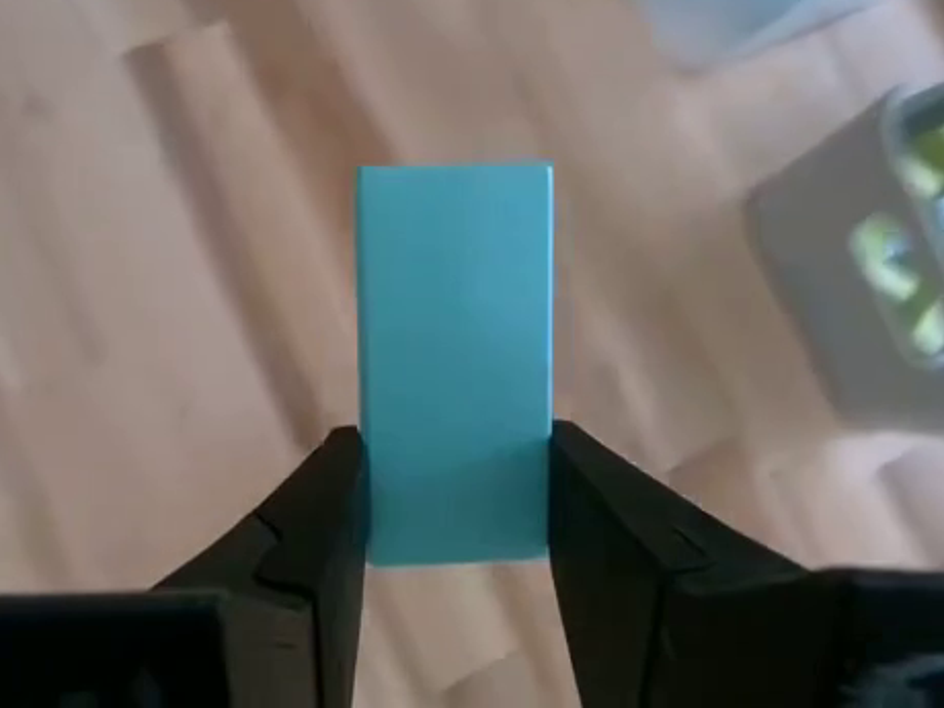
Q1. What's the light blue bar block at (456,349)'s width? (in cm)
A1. 2.8 cm

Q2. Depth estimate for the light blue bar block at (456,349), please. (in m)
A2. 0.096 m

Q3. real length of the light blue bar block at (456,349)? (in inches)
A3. 2.3 in

